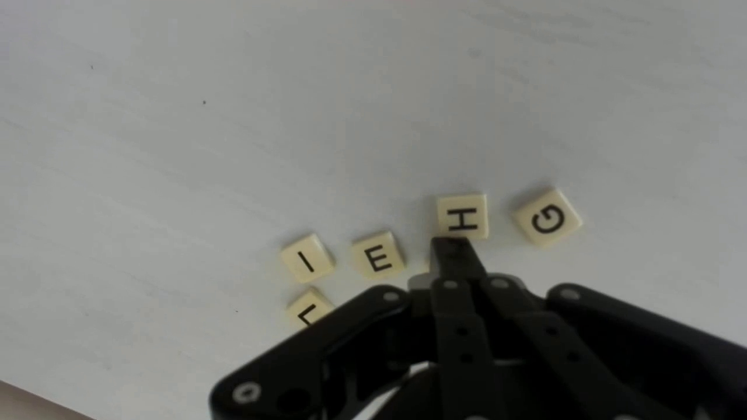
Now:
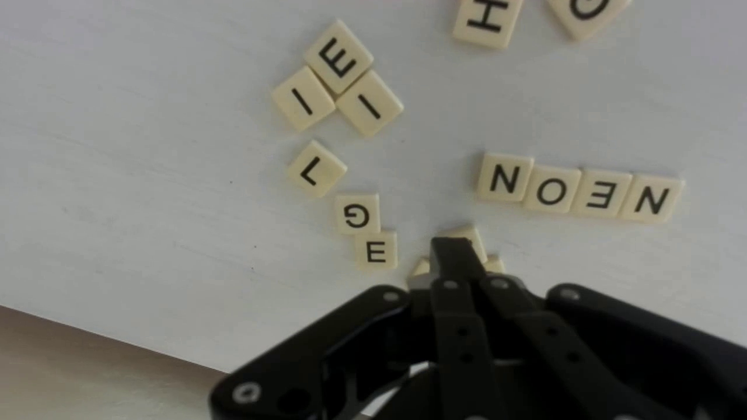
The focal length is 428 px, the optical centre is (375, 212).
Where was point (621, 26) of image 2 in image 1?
[574, 238]
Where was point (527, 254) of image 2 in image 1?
hidden
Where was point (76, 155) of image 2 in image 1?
[105, 274]
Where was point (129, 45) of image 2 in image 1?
[166, 200]
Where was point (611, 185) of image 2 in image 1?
hidden
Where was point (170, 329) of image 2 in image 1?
out of view
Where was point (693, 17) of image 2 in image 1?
[633, 238]
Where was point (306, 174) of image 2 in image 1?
[302, 315]
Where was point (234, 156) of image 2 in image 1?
[242, 291]
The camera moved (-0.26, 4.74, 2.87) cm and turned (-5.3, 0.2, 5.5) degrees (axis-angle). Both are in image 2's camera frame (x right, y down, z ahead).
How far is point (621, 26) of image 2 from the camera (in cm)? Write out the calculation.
Same point in image 1: (574, 238)
Lens distortion: small
Corrected for the turn = (574, 238) rotated by (5.3, -0.2, -5.5) degrees = (572, 179)
Shift in y = 179 - 26 = 153 px
Pixels from centre = 179 - 212 = -33 px
Depth = (focal length × move down - pixels from centre × move ahead) / shift = (428 × 4.74 - (-33) × 2.87) / 153 = (2028.72 - (-94.71)) / 153 = 2123.43 / 153 = 13.9 cm
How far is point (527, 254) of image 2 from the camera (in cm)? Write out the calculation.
Same point in image 1: hidden, so can't triangulate
Estimated depth ≈ 18.6 cm
